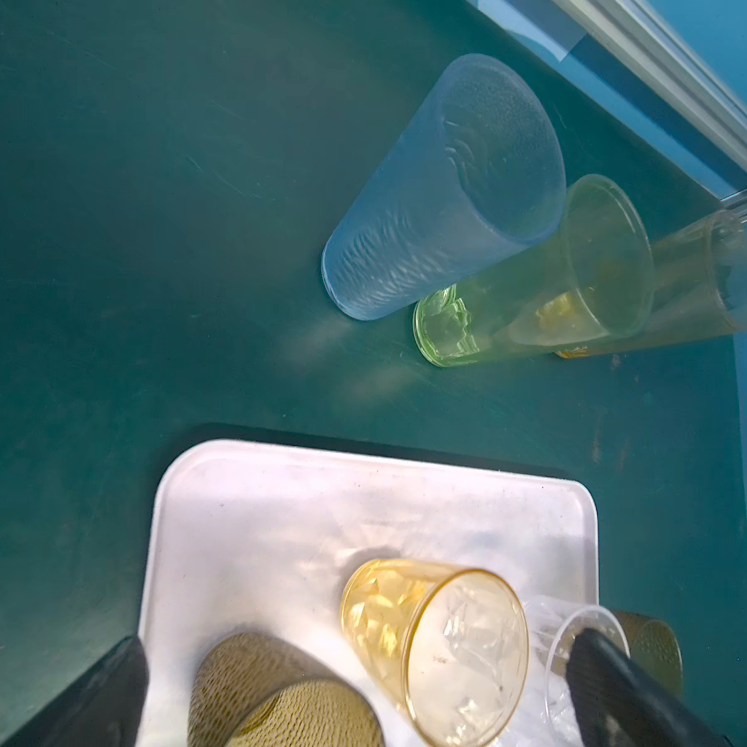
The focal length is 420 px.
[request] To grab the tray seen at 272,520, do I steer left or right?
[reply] left
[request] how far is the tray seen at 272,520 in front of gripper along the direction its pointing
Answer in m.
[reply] 0.142 m
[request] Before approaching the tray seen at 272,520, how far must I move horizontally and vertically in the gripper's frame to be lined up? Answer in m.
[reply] left by 0.050 m and down by 0.084 m
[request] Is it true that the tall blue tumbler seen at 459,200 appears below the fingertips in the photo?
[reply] no
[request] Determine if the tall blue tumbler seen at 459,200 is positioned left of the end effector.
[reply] no
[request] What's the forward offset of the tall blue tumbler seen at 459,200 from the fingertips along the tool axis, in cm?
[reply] 13.2 cm
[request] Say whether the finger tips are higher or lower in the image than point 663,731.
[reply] higher
